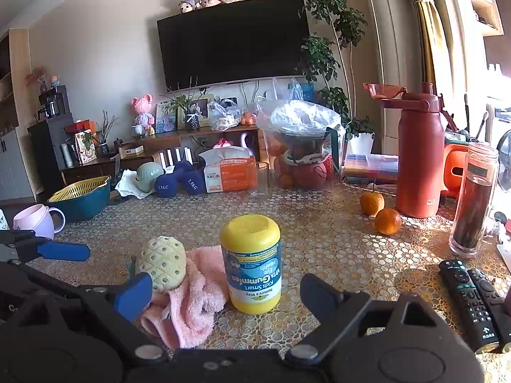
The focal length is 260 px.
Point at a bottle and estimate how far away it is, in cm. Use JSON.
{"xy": [252, 264], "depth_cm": 25.1}
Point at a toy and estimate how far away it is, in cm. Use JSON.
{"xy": [162, 262], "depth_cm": 29.2}
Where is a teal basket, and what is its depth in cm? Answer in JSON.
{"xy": [81, 197], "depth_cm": 57.9}
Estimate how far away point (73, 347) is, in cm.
5.2
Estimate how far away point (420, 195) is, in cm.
40.1
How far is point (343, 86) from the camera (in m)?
1.575
